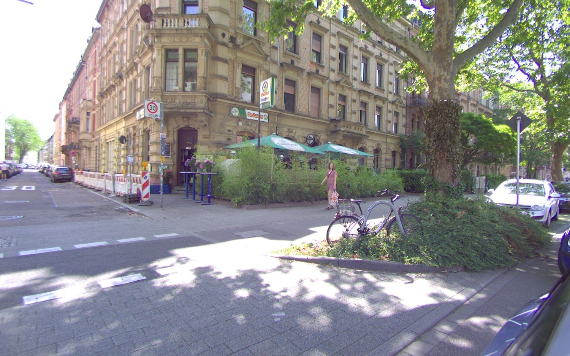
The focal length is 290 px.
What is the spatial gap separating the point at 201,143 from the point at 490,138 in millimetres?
23464

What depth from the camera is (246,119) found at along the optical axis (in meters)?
17.3

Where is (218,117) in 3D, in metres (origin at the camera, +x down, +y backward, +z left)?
(-2.99, -16.05, 3.41)

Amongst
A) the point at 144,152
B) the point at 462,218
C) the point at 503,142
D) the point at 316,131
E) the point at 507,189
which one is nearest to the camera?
the point at 462,218

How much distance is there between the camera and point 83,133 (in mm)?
33949

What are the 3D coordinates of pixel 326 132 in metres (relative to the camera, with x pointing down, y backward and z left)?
(-3.03, -22.08, -3.36)

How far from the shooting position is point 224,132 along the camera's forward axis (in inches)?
639

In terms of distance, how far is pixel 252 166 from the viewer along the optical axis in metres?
11.1

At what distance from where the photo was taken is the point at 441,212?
5.89 meters

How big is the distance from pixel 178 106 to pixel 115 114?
13.1 meters

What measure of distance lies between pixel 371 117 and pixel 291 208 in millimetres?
17766

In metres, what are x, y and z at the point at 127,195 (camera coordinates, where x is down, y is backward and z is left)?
(0.82, -11.79, 6.14)

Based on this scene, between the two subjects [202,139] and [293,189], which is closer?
[293,189]

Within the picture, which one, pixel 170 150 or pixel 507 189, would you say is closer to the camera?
pixel 507 189

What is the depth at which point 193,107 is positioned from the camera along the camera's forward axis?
14803 millimetres

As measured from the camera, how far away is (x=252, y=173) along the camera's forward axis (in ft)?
36.2

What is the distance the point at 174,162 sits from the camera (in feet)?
53.6

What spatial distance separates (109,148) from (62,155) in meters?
49.8

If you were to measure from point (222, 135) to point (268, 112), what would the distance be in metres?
3.45

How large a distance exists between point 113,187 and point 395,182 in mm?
15375

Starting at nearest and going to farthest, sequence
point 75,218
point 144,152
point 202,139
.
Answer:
point 75,218, point 202,139, point 144,152

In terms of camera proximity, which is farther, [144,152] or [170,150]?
[144,152]

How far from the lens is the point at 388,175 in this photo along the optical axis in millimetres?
16875
